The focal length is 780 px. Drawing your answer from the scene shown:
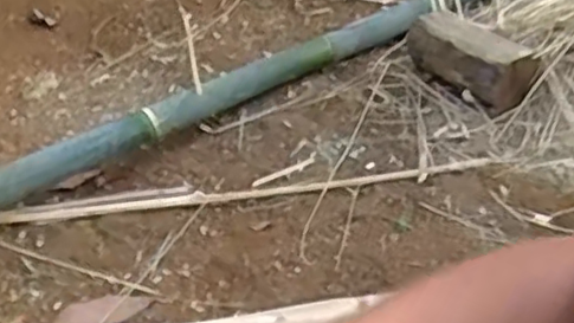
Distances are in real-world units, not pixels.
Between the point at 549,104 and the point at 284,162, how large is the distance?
0.561 metres

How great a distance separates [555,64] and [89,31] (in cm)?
119.1

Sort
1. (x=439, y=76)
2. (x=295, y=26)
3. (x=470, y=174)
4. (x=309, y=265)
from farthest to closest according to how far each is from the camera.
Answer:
(x=295, y=26)
(x=439, y=76)
(x=470, y=174)
(x=309, y=265)

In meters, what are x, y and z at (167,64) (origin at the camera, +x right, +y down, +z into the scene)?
(-0.296, -0.241, 1.953)

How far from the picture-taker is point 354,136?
159.1 cm

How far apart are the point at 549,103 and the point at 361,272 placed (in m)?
0.614

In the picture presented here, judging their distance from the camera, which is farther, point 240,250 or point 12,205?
point 12,205

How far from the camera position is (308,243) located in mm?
1334

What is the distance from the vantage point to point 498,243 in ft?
4.181

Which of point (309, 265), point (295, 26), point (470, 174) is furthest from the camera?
point (295, 26)

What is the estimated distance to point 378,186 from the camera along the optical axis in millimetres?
1433

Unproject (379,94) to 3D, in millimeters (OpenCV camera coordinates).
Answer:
(204, -149, 1719)

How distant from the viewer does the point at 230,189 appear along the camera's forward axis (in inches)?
57.60

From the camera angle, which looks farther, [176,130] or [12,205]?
[176,130]

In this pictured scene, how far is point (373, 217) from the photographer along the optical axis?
1.371 metres

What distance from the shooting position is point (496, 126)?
5.094ft

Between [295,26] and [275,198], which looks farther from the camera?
[295,26]

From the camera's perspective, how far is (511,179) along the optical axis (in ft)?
4.597

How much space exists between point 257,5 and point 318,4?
0.583 ft

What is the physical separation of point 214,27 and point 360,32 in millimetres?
454

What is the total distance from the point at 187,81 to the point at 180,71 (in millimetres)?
62

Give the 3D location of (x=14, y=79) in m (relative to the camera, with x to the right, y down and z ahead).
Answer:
(-0.656, -0.197, 1.922)

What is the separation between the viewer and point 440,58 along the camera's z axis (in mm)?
1646
